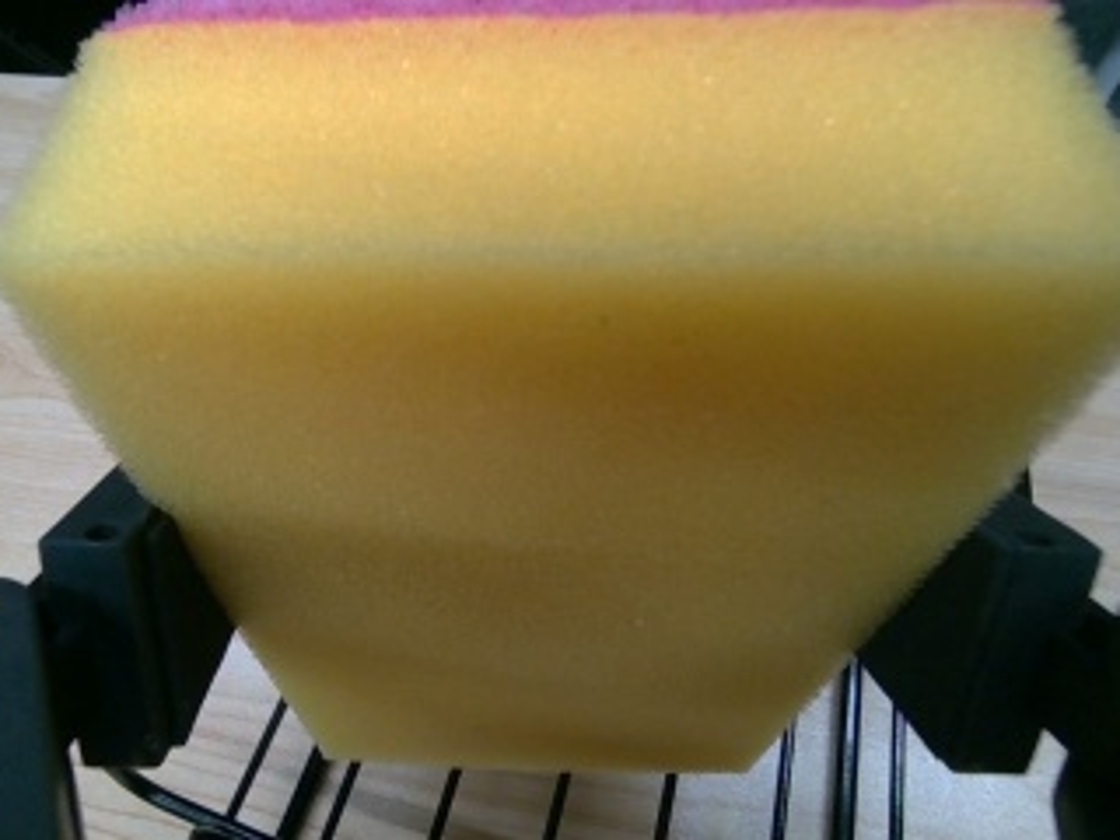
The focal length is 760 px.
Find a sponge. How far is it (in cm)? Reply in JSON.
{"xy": [575, 316], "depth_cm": 4.0}
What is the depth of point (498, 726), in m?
0.094
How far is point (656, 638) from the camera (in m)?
0.071
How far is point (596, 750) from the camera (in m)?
0.100
